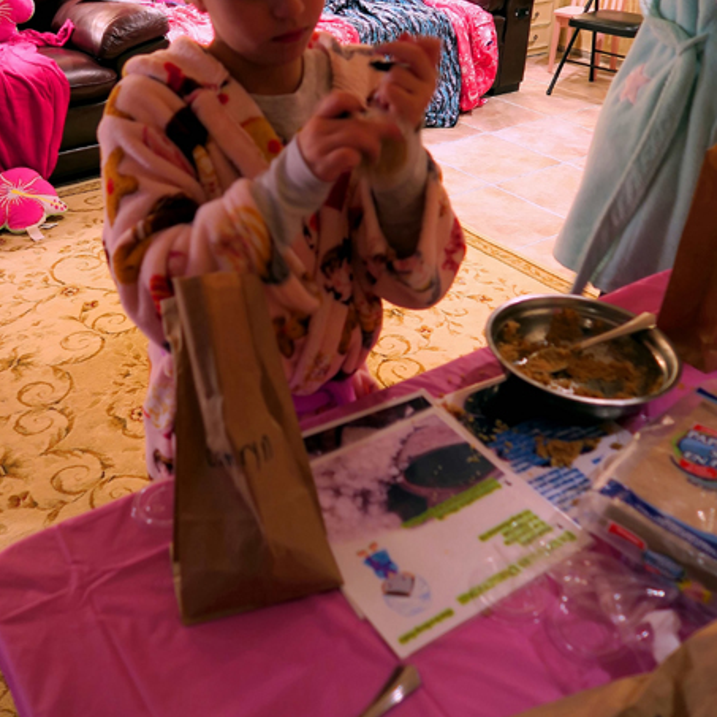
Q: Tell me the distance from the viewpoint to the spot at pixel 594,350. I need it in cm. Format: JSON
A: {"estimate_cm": 92.0}
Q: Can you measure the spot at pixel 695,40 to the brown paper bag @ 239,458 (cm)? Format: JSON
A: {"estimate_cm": 104.9}
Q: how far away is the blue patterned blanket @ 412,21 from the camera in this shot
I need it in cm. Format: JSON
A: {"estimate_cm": 343.7}
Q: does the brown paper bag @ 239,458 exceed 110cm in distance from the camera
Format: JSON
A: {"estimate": false}
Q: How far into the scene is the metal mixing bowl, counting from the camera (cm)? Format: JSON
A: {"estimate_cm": 94.6}
